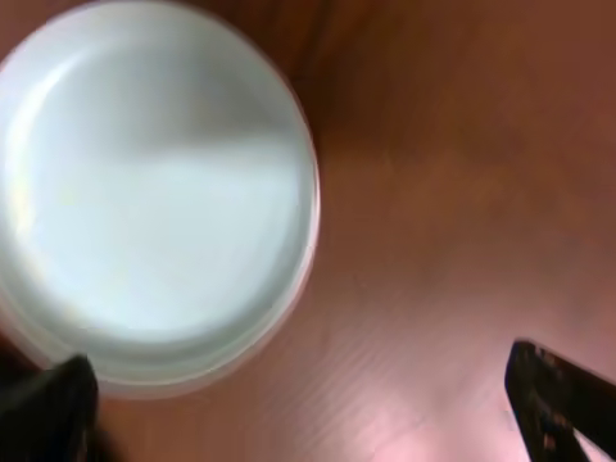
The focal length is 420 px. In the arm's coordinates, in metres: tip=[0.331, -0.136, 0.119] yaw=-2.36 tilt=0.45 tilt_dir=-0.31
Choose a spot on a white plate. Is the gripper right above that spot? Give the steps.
White plate: at (140, 172)
Where the gripper would land: (341, 288)
Error right in the picture ≈ -0.109 m
Error up in the picture ≈ 0.060 m
Picture right, in the arm's axes = (cos(yaw), sin(yaw)) = (cos(-2.36), sin(-2.36)) = (-0.710, -0.704)
Picture up, in the arm's axes = (-sin(yaw), cos(yaw)) = (0.704, -0.710)
Move = error right × picture right + error up × picture up = -0.109 × (-0.710, -0.704) + 0.060 × (0.704, -0.710) = (0.120, 0.034) m
Goal = tip + move = (0.331, -0.136) + (0.120, 0.034) = (0.451, -0.102) m
Distance to move = √(0.120² + 0.034²) = 0.125 m
Lined up (within 0.02 m)? 0.125 ≥ 0.02, so no
